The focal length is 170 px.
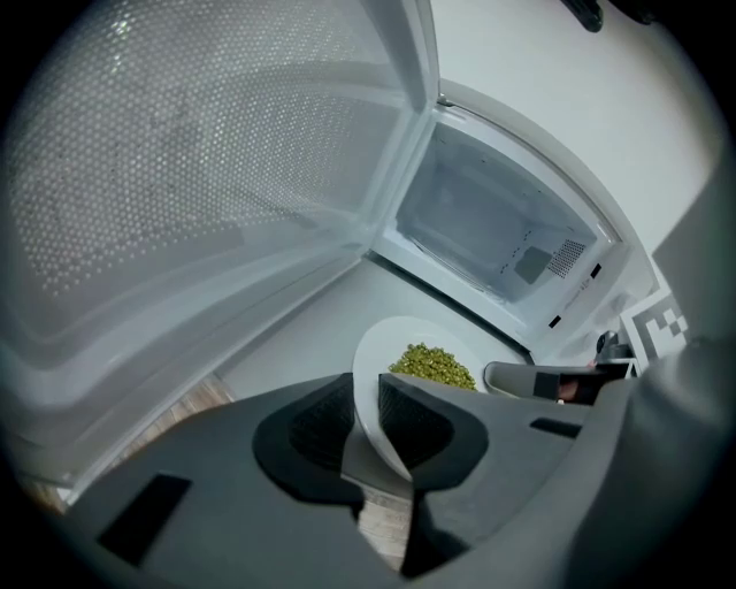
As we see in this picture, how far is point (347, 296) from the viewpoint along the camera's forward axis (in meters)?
0.19

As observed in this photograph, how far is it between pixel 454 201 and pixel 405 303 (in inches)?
14.63

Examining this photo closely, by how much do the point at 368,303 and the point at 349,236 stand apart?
0.08m

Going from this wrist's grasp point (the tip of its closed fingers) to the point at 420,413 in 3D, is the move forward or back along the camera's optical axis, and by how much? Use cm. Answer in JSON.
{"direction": "back", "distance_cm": 4.3}

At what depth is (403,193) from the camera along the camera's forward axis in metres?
0.23

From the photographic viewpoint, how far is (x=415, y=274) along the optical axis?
26.4 cm

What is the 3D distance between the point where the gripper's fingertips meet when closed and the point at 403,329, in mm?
49

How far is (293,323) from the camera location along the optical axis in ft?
0.44

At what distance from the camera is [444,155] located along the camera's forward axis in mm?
280

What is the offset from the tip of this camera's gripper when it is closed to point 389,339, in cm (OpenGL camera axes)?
(1.0, 1.4, -2.9)

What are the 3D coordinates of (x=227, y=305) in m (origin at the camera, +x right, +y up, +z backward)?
(-0.070, -0.007, -0.073)

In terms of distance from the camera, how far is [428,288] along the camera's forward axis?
0.28m

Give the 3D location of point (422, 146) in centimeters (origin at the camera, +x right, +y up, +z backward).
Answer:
(7.3, 19.4, -18.5)

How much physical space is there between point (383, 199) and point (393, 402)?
0.21 metres

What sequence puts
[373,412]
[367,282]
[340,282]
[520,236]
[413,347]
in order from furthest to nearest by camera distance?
[520,236] > [367,282] > [340,282] > [413,347] > [373,412]

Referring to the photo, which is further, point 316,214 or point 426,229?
point 426,229

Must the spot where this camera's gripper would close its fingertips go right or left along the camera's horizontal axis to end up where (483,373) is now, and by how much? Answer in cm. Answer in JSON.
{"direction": "right", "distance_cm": 10.9}

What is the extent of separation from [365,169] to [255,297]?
141 millimetres

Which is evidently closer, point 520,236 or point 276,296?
point 276,296

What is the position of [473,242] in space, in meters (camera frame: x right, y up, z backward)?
(0.298, 0.143, -0.439)

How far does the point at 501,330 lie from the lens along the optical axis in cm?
24.1

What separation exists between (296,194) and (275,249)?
1.36 inches

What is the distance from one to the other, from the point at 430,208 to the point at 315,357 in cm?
48.1

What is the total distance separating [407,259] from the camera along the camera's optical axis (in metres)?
0.26

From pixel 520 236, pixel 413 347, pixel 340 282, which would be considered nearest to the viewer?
pixel 413 347

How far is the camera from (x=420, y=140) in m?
0.18
